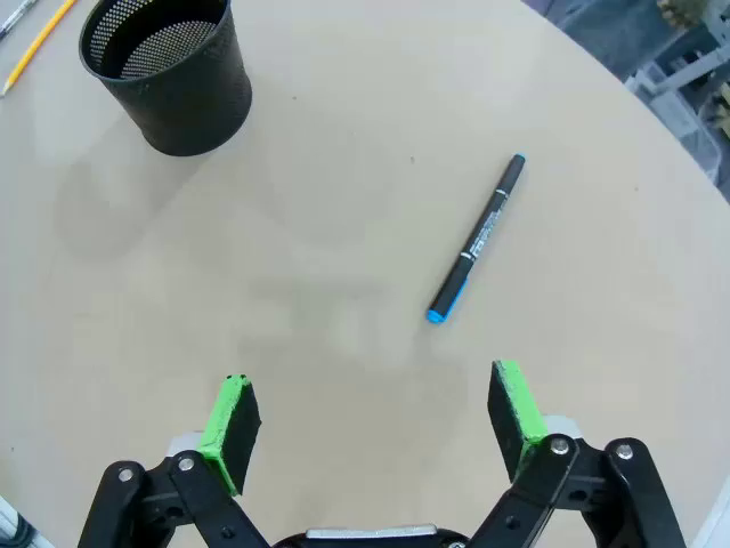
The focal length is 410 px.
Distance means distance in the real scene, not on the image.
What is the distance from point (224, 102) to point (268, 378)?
0.16 m

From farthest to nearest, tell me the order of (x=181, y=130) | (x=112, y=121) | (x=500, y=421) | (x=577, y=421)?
(x=577, y=421) → (x=112, y=121) → (x=181, y=130) → (x=500, y=421)

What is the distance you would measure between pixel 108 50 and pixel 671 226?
0.43 metres

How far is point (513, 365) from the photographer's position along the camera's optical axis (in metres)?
0.13

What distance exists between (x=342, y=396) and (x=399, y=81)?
21.3 cm

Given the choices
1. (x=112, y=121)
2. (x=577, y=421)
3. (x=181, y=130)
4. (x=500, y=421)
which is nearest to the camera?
(x=500, y=421)

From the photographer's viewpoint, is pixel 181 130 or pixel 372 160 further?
pixel 372 160

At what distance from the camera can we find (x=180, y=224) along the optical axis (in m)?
0.24

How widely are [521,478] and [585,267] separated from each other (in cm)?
23.6

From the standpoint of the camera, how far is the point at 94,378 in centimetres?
21.9

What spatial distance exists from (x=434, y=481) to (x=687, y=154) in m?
0.38

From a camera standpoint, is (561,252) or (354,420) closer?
(354,420)

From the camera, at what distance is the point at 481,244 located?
0.25 metres

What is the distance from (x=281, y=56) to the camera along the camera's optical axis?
10.05 inches

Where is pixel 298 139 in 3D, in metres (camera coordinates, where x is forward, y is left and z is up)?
(0.252, 0.043, 0.091)

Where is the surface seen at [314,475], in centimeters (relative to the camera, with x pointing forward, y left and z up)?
(23.4, 3.2, -11.8)

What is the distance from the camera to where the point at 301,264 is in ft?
0.80

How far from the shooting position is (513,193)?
269 millimetres

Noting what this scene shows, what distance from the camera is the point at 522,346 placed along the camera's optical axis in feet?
0.85

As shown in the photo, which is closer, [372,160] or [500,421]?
[500,421]

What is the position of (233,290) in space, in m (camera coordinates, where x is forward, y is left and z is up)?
(0.237, 0.079, -0.005)

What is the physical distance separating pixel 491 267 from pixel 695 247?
8.83 inches

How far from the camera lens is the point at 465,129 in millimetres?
268
